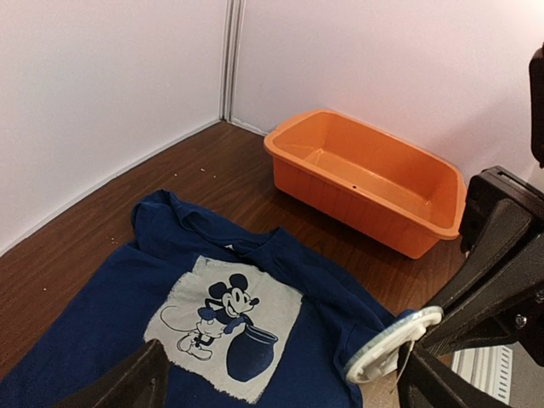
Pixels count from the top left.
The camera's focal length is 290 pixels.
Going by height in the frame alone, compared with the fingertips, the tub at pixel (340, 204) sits higher.
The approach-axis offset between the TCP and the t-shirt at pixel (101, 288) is 20.5 centimetres.
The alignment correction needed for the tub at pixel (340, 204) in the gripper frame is 9.9 centimetres to the right and 9.8 centimetres down.
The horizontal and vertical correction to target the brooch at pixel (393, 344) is 3.7 centimetres to the right and 1.1 centimetres up.
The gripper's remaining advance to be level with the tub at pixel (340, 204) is 38.2 centimetres.
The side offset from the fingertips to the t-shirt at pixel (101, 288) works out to 25.7 centimetres to the left.
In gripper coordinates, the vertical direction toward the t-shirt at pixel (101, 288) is down.
